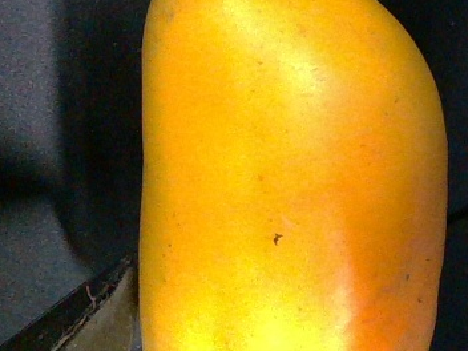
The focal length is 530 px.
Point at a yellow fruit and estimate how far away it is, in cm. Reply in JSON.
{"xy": [295, 142], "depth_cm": 7.8}
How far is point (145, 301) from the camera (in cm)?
9.3
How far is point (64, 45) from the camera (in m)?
0.103
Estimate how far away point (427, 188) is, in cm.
9.0
